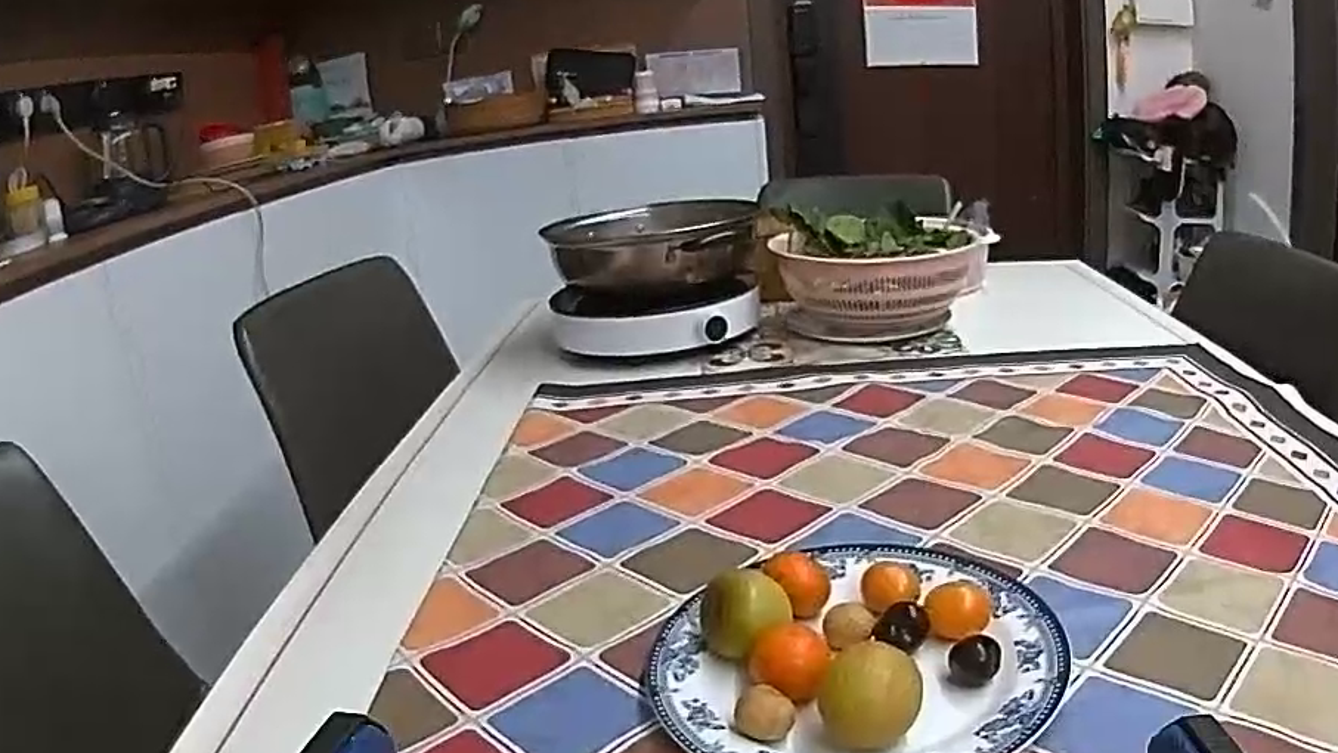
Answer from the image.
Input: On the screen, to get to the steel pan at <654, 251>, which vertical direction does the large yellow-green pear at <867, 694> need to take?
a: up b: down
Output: a: up
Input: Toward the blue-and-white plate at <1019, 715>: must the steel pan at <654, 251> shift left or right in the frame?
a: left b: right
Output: b: right
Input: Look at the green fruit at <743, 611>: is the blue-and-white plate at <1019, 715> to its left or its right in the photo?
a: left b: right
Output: b: right
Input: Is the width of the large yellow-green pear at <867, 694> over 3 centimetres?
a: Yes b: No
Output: a: Yes
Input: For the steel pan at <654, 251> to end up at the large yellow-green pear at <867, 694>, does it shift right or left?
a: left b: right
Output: b: right
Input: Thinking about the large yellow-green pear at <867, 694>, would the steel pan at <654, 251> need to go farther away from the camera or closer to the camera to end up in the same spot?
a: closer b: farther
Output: a: closer
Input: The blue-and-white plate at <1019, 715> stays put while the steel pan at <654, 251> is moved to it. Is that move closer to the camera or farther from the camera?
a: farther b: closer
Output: b: closer
